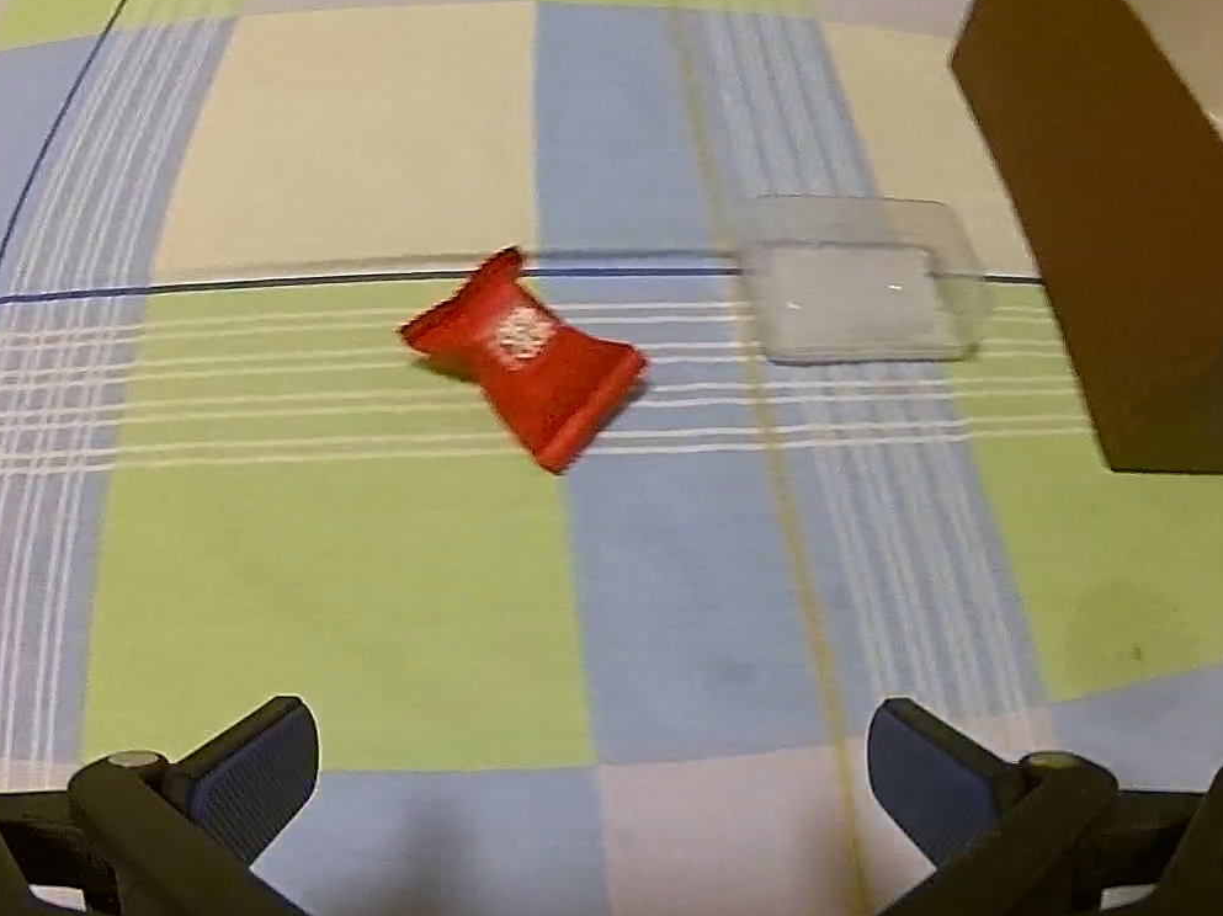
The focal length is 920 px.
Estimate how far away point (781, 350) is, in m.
0.317
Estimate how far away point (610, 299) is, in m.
0.319
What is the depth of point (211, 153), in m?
0.335
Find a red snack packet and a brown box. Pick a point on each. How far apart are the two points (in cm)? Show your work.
Red snack packet: at (553, 381), depth ≈ 28.0 cm
Brown box: at (1107, 42), depth ≈ 27.9 cm
Gap in the image plane ≈ 24.7 cm
Depth gap = 28.0 − 27.9 = 0.1 cm
Distance = √(gap in the image plane² + depth gap²) = √(24.7² + 0.1²) = 24.7 cm
